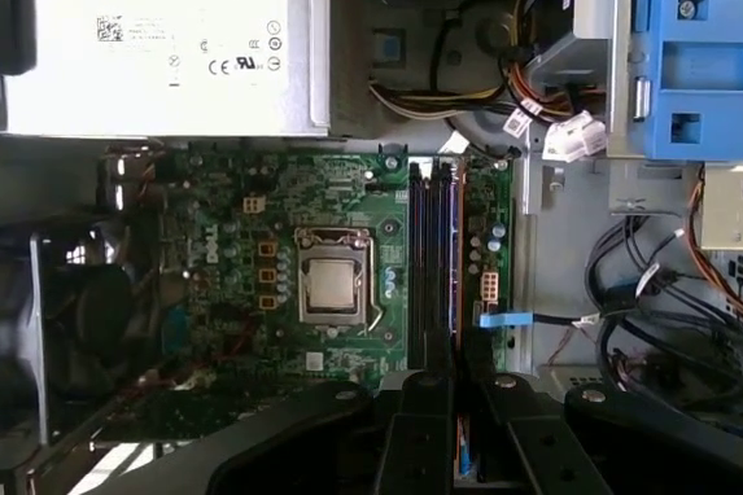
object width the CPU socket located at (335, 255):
49 mm
